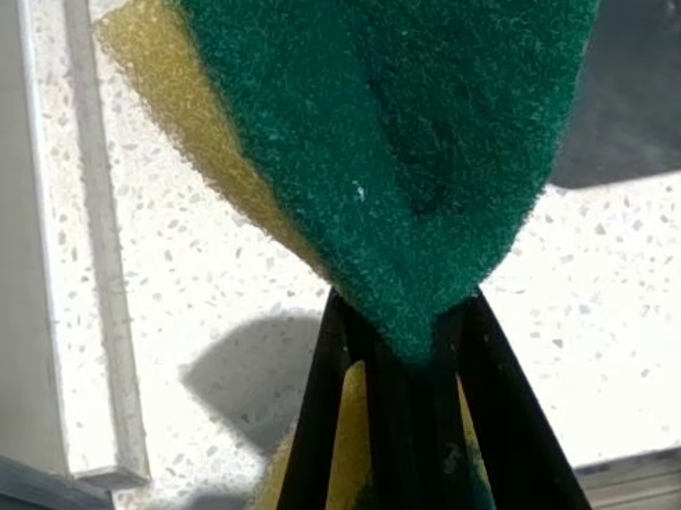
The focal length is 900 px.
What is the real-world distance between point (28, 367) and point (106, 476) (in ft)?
0.132

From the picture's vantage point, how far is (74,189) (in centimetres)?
29.1

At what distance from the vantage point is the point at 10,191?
279mm

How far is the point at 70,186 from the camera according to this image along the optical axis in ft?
0.956

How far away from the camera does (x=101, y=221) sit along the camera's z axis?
309 mm

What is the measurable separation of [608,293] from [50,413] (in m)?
0.196

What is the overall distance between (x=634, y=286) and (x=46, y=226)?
206 millimetres

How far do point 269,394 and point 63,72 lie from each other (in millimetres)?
128

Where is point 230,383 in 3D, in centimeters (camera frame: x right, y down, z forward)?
(-3.8, 4.5, 31.0)

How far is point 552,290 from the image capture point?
32.8 centimetres

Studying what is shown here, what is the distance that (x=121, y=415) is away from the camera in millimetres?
282

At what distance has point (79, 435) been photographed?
0.879ft

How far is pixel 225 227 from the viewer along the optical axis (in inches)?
13.02

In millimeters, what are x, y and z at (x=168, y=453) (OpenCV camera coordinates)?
(-58, 67, 301)

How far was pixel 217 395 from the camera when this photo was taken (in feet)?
1.011

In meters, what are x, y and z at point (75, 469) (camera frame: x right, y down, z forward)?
(-0.079, 0.064, 0.265)
